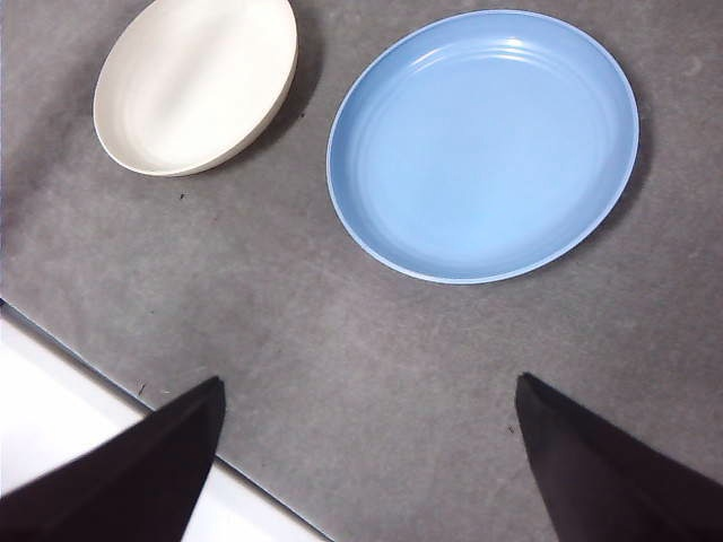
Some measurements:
Is the white plate at 194,85 to your left, gripper-wise? Yes.
need to line up on the blue plate at 485,142, how much each way
Roughly is fine. Right: 3 inches, then up: 1 inch.
Along the gripper's axis, how far is the white plate at 194,85 ahead of the jaws? Roughly is fine. 15 inches.
Going by the picture from the wrist, should the gripper shift up or shift down to point at the white plate at 194,85? Up.
